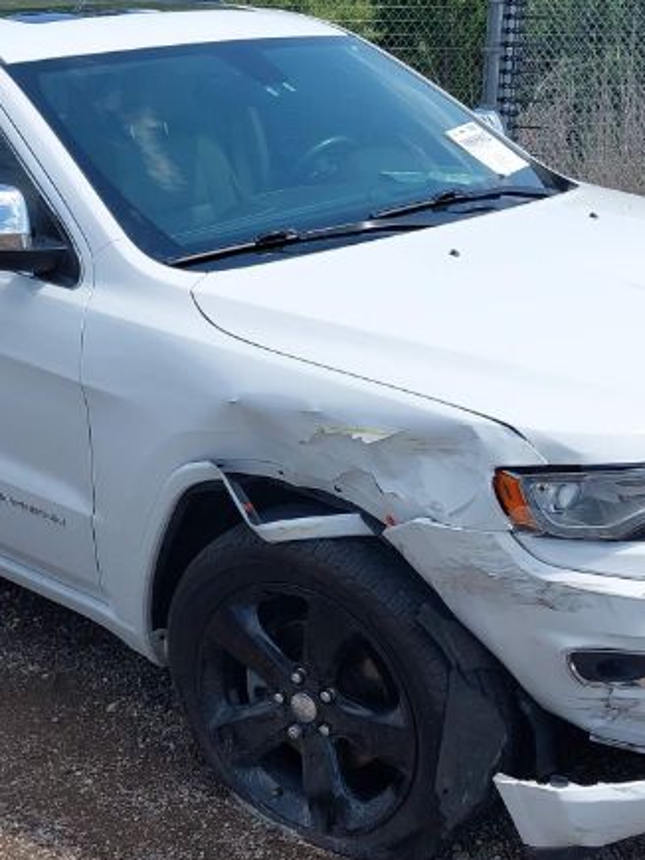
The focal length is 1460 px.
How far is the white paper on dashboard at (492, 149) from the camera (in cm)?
452.7
